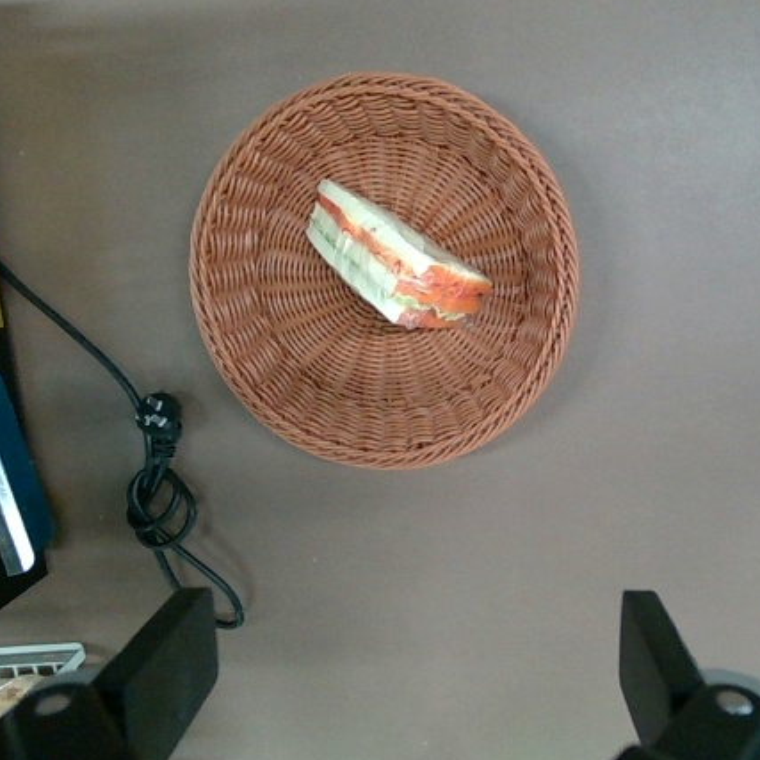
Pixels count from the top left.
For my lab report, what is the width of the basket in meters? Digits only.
0.291
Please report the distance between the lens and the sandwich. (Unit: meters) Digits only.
0.452
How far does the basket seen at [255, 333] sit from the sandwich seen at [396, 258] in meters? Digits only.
0.172
